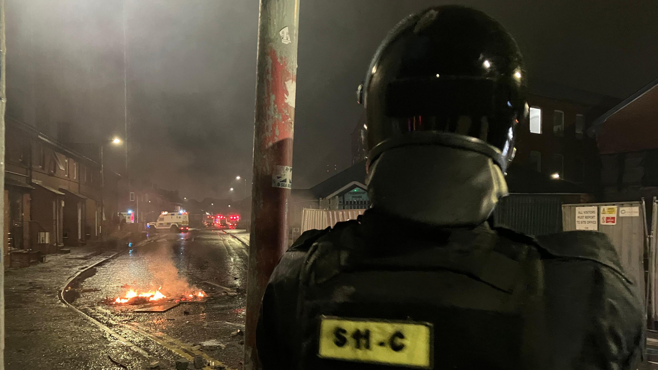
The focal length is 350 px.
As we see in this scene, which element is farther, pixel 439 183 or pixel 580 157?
pixel 580 157

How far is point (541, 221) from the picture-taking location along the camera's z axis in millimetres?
12359

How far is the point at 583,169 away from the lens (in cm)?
2475

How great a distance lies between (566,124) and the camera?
81.1 ft

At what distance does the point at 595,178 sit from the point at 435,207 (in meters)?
28.6

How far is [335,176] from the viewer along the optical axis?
26188mm

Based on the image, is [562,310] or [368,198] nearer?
[562,310]

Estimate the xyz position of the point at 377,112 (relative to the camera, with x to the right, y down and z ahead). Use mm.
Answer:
(178, -264, 1268)

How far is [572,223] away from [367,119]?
7.90 m

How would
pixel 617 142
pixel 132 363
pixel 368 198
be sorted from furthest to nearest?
pixel 617 142 > pixel 132 363 > pixel 368 198

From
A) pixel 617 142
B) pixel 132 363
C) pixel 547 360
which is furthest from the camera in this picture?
pixel 617 142

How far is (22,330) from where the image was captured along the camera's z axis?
232 inches

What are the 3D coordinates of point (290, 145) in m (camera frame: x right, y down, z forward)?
(-0.28, -0.28, 2.49)

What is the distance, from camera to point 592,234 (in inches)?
38.6

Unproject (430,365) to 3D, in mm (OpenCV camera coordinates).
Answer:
(266, 473, 916)

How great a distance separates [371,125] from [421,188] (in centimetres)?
38

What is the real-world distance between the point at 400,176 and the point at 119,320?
7123mm

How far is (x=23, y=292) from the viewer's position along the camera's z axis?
8.68m

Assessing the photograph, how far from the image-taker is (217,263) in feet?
42.4

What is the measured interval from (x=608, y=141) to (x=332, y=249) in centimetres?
2879

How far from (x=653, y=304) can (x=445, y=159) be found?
24.0 feet

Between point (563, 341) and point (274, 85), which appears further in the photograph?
point (274, 85)

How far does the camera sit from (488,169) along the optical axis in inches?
43.8
